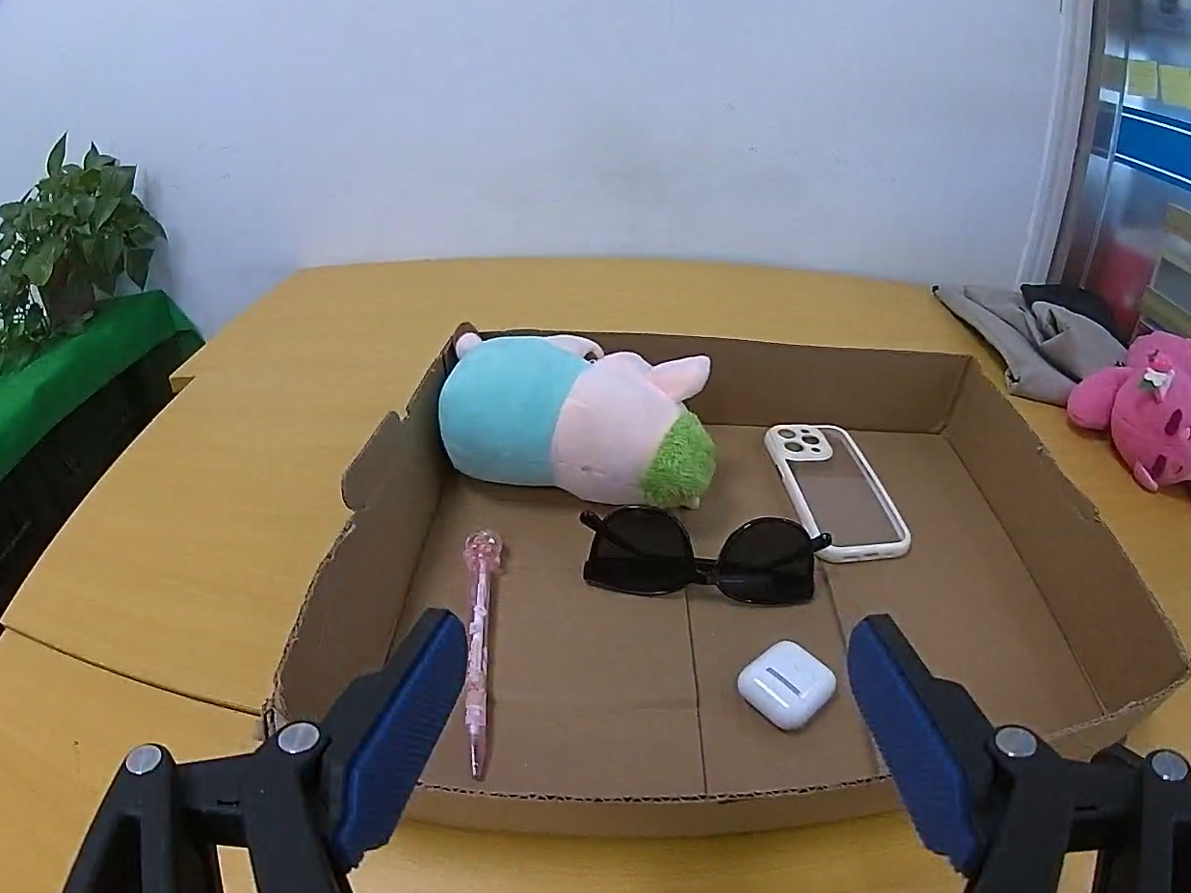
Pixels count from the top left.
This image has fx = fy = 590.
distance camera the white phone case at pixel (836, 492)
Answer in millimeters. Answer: 423 mm
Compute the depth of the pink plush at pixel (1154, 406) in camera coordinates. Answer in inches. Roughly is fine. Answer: 17 in
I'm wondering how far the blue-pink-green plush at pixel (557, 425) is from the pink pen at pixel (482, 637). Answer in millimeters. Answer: 136 mm
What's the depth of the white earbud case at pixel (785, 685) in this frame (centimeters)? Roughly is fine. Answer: 28 cm
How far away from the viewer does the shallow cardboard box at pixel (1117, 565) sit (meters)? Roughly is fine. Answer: 0.28 m
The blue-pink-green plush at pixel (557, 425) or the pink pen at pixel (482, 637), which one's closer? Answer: the pink pen
